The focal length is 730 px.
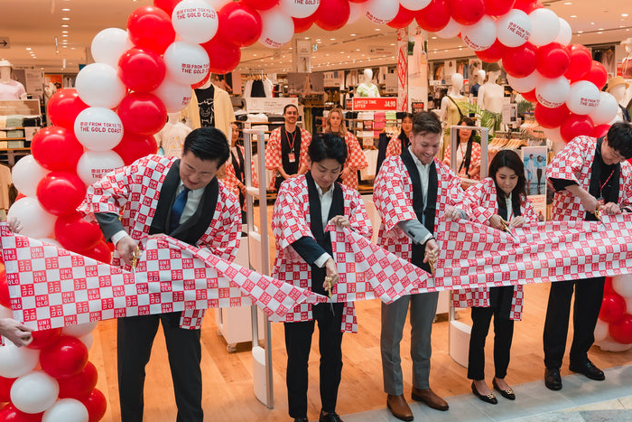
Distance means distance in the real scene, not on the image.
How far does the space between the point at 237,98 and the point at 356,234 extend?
1229 cm

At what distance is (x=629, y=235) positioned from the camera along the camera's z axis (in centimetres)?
402

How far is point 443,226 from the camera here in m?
3.85

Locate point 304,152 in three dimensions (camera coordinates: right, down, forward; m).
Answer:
(-0.09, -0.56, 7.08)

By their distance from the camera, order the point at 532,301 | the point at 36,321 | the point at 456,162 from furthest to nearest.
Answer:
the point at 532,301
the point at 456,162
the point at 36,321

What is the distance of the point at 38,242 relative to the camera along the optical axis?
3342 mm

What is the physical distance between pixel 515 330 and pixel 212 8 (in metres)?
3.31

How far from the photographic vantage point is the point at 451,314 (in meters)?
5.01

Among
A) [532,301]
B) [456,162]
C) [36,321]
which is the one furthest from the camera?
[532,301]

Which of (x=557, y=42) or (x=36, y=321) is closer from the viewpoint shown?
(x=36, y=321)

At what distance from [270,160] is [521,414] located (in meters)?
3.76

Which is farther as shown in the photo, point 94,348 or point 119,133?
point 94,348

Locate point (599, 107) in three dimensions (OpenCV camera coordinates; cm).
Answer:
(194, -72, 478)

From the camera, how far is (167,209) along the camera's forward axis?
134 inches

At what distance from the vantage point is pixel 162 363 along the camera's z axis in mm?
5220

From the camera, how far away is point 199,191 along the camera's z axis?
11.3 feet

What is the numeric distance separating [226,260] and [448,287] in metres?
1.13

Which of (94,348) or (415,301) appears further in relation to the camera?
(94,348)

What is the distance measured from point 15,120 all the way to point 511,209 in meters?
7.66

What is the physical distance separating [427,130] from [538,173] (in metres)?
2.24

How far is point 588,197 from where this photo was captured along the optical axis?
4070 mm

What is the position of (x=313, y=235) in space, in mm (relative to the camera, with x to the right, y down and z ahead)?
(-2, 117, 3506)

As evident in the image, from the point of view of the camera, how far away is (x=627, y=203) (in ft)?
13.7
